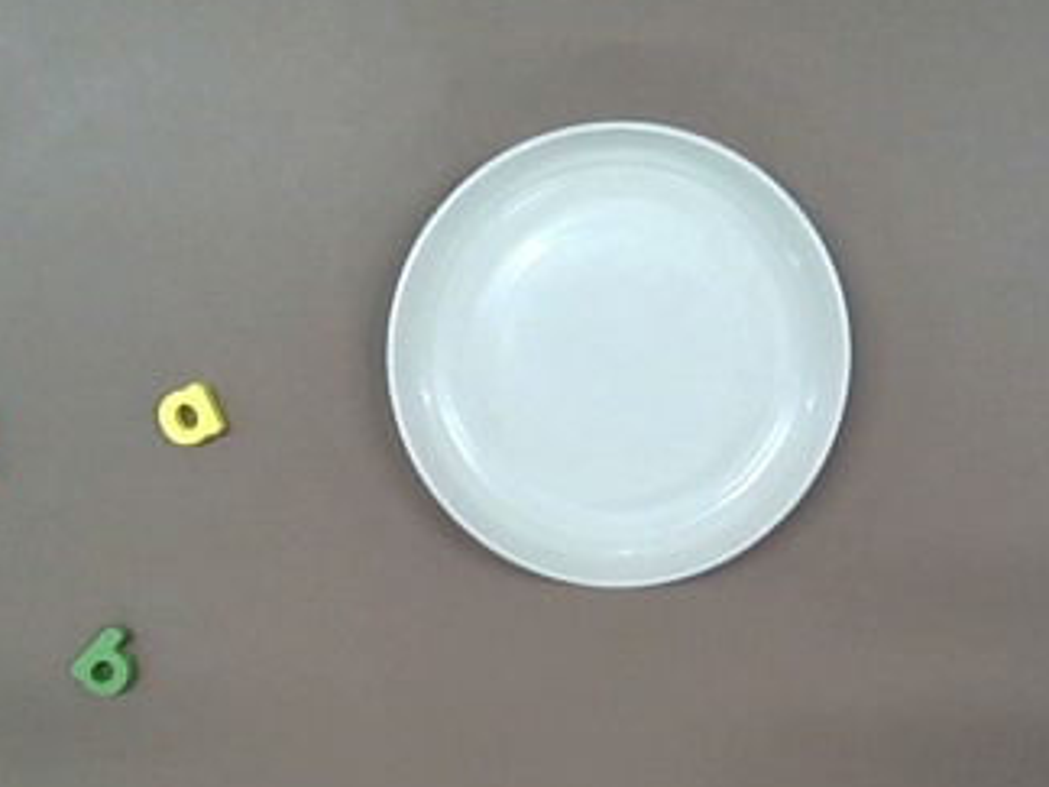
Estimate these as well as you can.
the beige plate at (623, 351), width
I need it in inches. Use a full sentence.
The beige plate at (623, 351) is roughly 7.9 inches across.

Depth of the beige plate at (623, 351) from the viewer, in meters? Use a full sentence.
Seen from the camera, the beige plate at (623, 351) lies at a depth of 0.557 meters.

